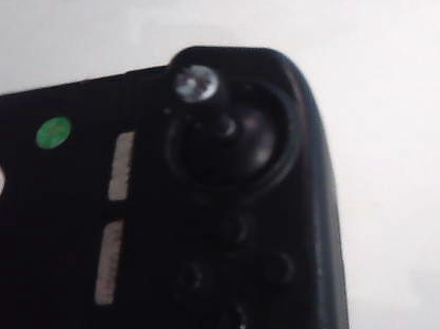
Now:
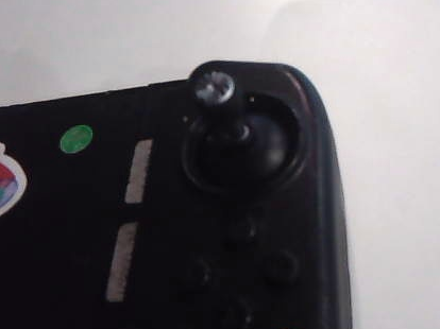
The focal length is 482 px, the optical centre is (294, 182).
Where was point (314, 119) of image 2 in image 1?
moved
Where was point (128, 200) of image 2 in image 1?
moved
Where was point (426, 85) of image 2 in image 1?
out of view
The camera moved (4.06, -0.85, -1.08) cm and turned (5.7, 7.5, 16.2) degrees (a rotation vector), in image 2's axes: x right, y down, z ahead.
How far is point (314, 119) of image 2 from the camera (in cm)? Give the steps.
Match in image 1: it moved, so can't triangulate
Estimated depth ~ 10.7 cm
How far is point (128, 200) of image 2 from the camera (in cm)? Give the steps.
Match in image 1: it moved, so can't triangulate
Estimated depth ~ 12.1 cm
